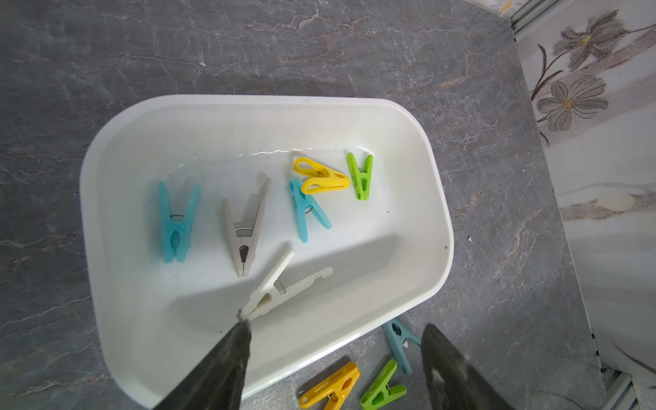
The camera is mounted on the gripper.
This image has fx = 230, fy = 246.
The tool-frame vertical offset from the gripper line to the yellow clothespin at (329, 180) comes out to 1.0 centimetres up.
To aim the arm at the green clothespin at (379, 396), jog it 4.4 centimetres right and 16.5 centimetres down.
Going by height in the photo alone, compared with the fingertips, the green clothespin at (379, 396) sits lower.
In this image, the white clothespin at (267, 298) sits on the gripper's left.
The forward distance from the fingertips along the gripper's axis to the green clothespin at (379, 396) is 5.5 centimetres.
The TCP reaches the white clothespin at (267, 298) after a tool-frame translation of 5.4 centimetres left, 6.3 centimetres down and 7.3 centimetres forward.
